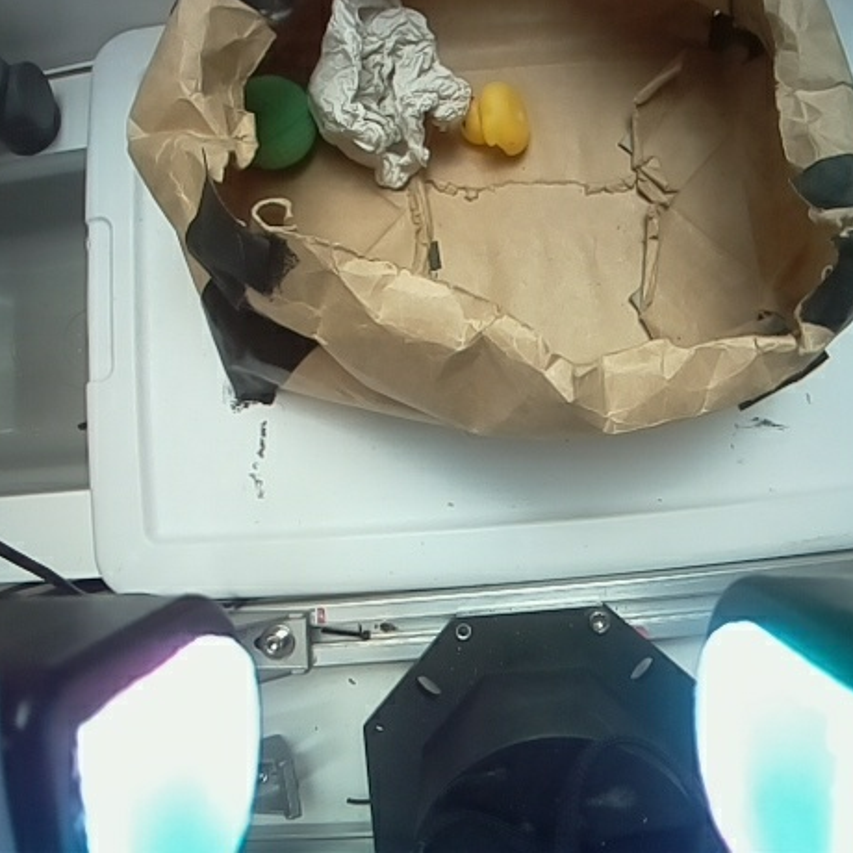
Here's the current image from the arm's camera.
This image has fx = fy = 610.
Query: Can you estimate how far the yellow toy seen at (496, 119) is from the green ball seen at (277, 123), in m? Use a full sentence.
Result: The estimated distance from the yellow toy seen at (496, 119) to the green ball seen at (277, 123) is 0.102 m.
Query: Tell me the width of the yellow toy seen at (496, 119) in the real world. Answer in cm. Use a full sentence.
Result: The physical width of the yellow toy seen at (496, 119) comes out to 3.0 cm.
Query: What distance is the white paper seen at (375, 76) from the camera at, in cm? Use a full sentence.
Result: The z-distance from the camera to the white paper seen at (375, 76) is 27.0 cm.
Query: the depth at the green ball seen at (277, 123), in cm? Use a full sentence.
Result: The z-distance from the camera to the green ball seen at (277, 123) is 28.0 cm.
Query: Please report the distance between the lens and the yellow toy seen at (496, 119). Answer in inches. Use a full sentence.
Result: Seen from the camera, the yellow toy seen at (496, 119) lies at a depth of 11.2 in.
